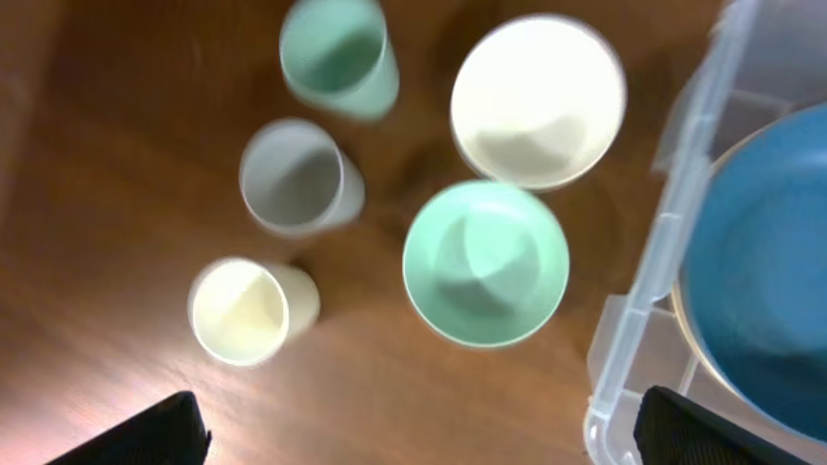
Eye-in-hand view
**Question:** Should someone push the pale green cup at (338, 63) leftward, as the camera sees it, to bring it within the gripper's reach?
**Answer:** No.

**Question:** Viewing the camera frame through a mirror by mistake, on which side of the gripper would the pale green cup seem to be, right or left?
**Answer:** Right.

